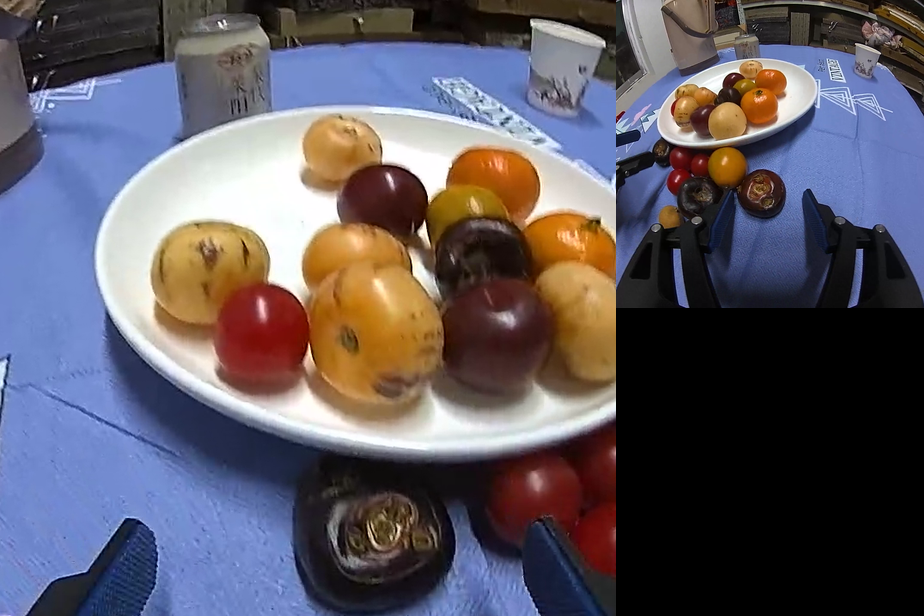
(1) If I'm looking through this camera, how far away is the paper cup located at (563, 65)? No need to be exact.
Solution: 41 centimetres
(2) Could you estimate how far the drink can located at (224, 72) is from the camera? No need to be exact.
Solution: 32 centimetres
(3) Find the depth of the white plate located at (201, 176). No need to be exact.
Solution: 27 centimetres
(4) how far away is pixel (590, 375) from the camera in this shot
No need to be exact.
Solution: 16 centimetres
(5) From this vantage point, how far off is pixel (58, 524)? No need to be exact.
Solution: 15 centimetres
